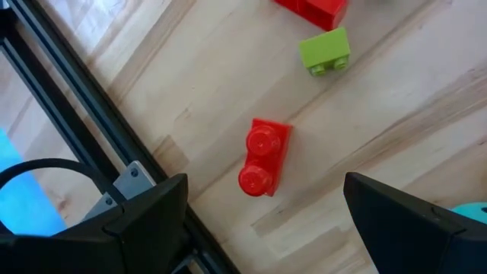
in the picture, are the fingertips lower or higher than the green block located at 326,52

lower

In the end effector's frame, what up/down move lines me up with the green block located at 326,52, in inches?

2.1 in up

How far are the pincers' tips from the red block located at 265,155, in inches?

approximately 3.4 in

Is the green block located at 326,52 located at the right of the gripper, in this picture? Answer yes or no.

yes

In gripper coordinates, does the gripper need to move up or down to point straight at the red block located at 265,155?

down

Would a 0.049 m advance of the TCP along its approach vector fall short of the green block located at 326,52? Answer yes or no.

yes

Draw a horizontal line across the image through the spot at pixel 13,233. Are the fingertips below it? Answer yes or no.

no

